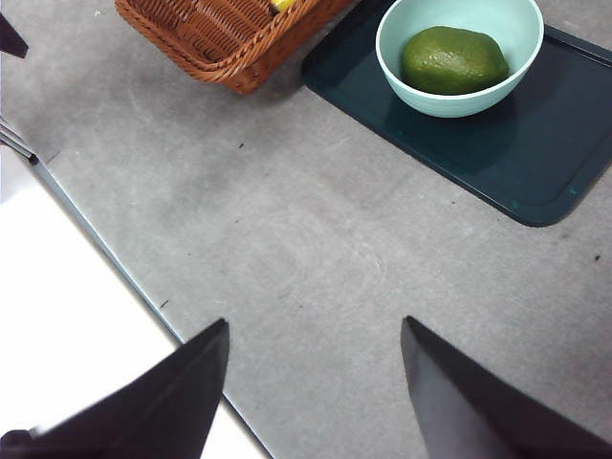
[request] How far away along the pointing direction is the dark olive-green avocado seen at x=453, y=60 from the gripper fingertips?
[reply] It's 24.4 centimeters.
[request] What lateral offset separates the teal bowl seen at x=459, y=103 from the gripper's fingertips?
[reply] 10.4 centimeters to the right or so.
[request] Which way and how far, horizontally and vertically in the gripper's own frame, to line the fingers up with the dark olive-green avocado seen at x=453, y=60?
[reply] You'd move 10.4 centimeters to the right and 7.2 centimeters up.
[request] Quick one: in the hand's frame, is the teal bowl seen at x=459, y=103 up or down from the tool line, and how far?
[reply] Jog 4.3 centimeters up.
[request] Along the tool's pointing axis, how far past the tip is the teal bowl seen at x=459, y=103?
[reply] I'd say 21.6 centimeters.
